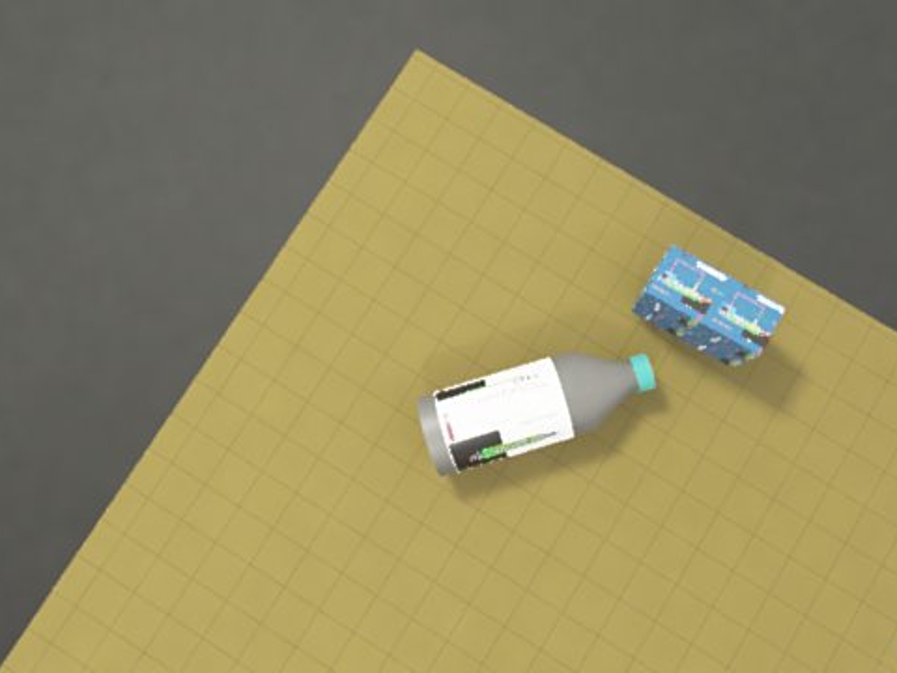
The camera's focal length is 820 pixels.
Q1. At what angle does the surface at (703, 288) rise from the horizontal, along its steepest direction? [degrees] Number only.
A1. 0

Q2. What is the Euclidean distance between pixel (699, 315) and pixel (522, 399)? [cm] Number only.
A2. 15.4

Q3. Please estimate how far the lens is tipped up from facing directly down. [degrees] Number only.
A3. 9

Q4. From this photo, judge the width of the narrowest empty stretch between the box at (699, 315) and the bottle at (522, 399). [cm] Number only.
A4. 3.4

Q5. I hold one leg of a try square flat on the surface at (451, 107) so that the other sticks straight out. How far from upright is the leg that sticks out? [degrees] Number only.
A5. 0

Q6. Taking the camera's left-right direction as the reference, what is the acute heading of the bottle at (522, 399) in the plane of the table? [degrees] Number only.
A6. 16

